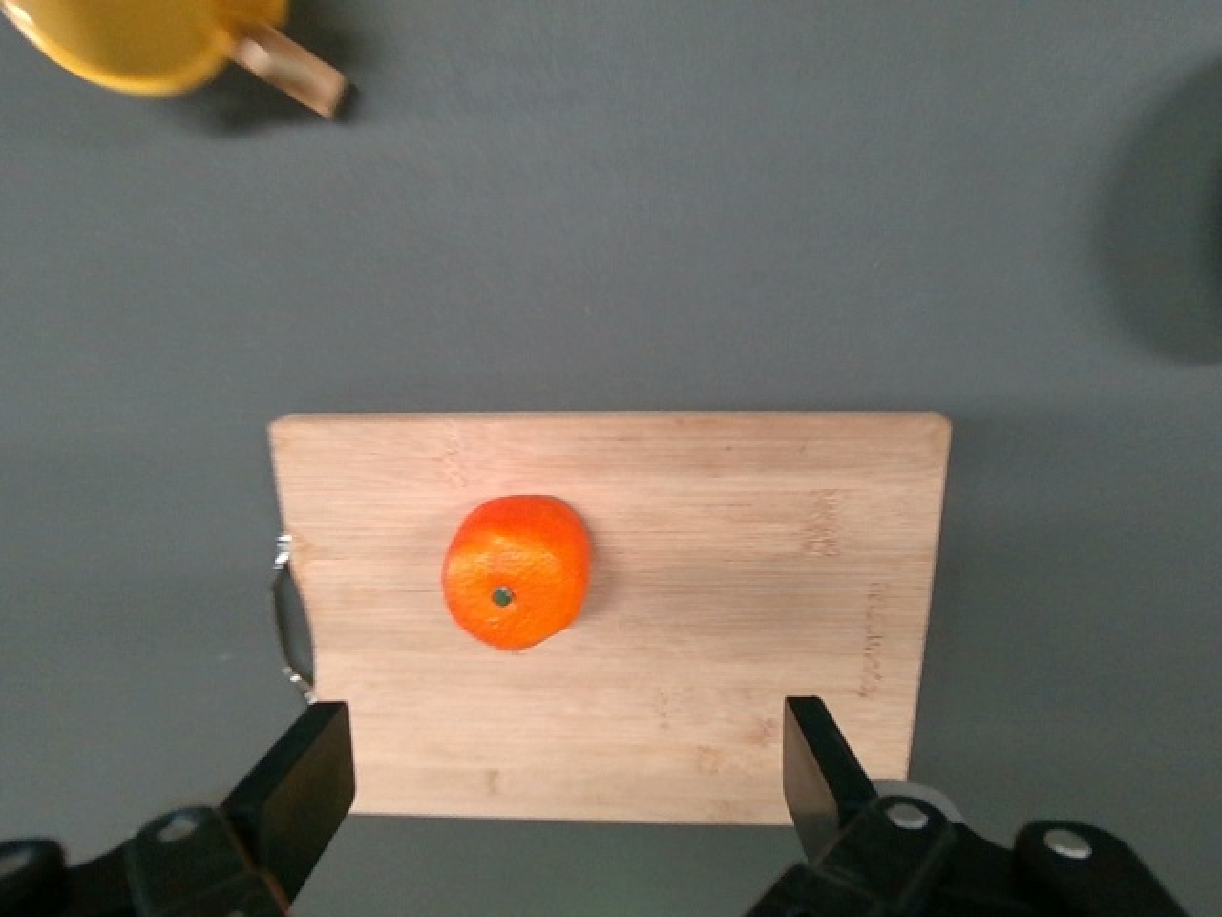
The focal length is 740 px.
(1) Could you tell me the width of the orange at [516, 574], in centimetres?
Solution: approx. 6.6 cm
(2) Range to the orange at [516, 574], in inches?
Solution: approx. 12.7 in
